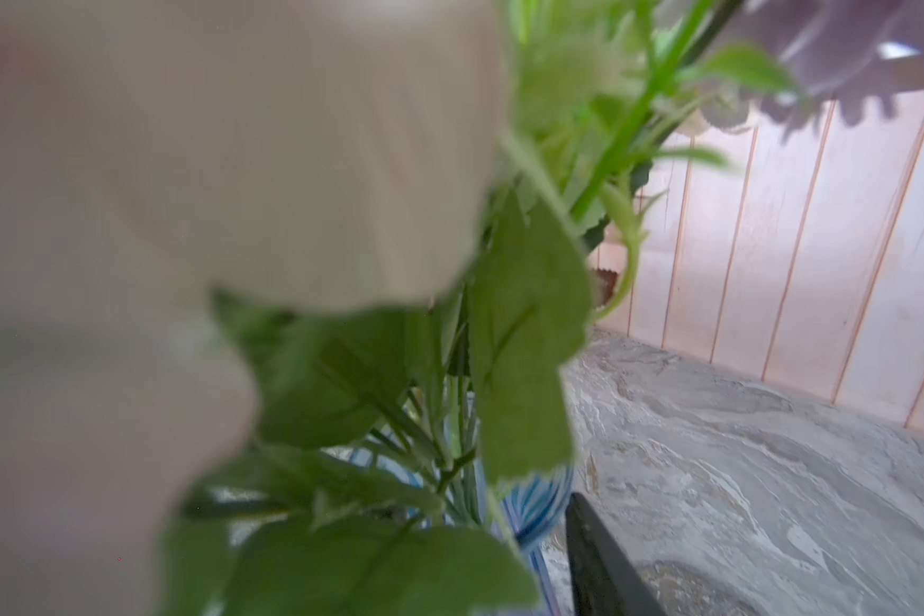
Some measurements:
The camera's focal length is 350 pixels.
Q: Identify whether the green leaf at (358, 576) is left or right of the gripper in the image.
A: left
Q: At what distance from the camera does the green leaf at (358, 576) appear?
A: 6.7 cm
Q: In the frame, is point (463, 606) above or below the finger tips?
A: below
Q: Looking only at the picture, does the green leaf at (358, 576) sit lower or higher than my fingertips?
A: lower
